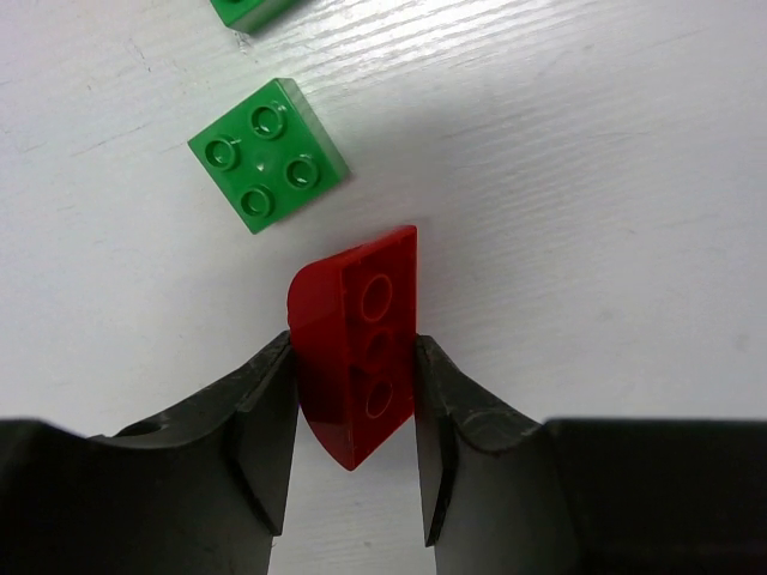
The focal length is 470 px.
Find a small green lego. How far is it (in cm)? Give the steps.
Position in the image: (267, 152)
Edges: (236, 107), (306, 203)
Apparent span = √((306 - 236)² + (203 - 107)²) = 119 px
Actual span ≈ 3.1 cm
Distance from the camera = focal length × actual span / apparent span = 470 × 3.1 / 119 = 12.2 cm
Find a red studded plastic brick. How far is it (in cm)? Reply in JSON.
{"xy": [352, 298], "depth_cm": 11.2}
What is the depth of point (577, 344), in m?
0.167
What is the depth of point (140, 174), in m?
0.152
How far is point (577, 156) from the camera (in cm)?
14.1
